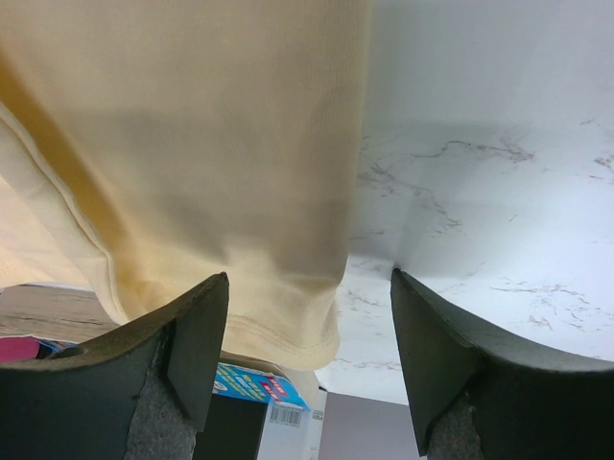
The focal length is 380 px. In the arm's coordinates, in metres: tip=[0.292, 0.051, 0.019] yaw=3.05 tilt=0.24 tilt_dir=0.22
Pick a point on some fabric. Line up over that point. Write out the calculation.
Fabric: at (179, 138)
Spot straight below the gripper: (308, 278)
Gap right in the image ≈ -0.039 m
Gap up in the image ≈ 0.061 m
Image right, in the arm's axes = (cos(yaw), sin(yaw)) = (cos(3.05), sin(3.05)) = (-0.996, 0.091)
Image up, in the arm's axes = (-sin(yaw), cos(yaw)) = (-0.091, -0.996)
Move = gap right * image right + gap up * image up = -0.039 * (-0.996, 0.091) + 0.061 * (-0.091, -0.996) = (0.033, -0.064) m
Target = tip + move = (0.292, 0.051) + (0.033, -0.064) = (0.325, -0.013) m
Distance to move = sqrt(0.033^2 + (-0.064)^2) = 0.072 m
Already lined up (within 0.02 m)? 0.072 >= 0.02, so no
